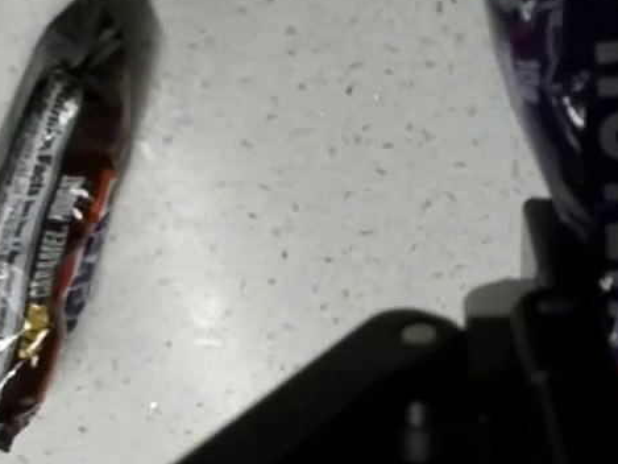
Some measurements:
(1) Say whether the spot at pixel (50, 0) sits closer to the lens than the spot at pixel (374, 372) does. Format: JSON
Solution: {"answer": false}
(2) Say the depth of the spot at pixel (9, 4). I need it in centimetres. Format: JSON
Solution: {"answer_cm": 23.9}
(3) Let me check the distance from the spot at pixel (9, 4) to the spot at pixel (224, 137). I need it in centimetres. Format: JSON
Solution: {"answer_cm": 6.0}
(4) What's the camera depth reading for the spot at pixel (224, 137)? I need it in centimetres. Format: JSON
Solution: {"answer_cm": 25.5}
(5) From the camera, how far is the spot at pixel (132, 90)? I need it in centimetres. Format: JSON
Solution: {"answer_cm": 24.8}
